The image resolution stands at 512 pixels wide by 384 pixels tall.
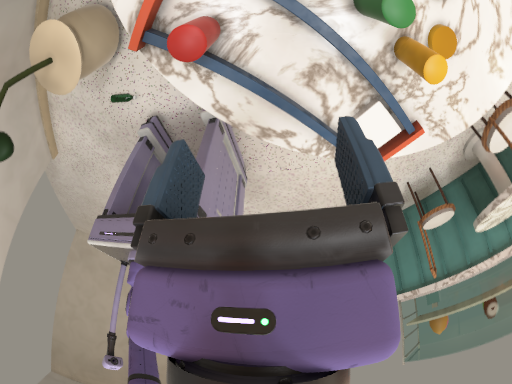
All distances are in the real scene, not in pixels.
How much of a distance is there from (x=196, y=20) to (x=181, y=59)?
66 millimetres

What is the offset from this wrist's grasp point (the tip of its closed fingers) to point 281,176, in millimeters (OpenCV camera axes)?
(218, -107, 1633)

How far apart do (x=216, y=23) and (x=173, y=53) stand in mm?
103

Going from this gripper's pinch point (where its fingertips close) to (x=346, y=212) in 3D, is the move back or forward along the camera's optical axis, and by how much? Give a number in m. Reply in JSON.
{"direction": "back", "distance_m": 0.065}

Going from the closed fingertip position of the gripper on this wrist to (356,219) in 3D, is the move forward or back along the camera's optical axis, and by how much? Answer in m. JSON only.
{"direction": "back", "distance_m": 0.067}

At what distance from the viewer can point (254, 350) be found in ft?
0.144

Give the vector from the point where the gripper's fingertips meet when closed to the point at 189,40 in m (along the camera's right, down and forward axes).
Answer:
(-0.089, -0.165, 0.071)

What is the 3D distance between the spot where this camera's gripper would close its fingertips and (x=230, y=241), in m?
0.077

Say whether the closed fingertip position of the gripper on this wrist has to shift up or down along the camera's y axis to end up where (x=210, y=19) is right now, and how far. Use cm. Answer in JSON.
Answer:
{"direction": "up", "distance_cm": 24.2}

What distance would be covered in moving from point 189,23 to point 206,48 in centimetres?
4.4

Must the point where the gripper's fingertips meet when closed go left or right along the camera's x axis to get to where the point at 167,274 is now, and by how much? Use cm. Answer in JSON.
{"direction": "left", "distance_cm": 3.6}

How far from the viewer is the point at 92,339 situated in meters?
2.471

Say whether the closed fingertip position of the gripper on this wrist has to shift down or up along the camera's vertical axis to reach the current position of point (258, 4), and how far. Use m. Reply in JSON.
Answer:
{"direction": "up", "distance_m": 0.269}

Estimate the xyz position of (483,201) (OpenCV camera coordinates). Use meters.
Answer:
(2.512, 0.105, 1.220)

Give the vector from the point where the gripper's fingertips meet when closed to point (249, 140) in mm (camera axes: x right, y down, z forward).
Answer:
(-51, -344, 1311)

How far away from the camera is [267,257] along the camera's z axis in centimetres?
6.0

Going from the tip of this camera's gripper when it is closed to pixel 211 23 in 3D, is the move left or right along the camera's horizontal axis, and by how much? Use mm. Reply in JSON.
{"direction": "left", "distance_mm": 71}

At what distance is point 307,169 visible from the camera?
1.673m

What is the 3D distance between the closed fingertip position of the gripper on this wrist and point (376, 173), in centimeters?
7.3

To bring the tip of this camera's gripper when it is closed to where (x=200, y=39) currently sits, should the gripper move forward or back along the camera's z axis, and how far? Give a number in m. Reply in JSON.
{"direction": "forward", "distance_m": 0.071}
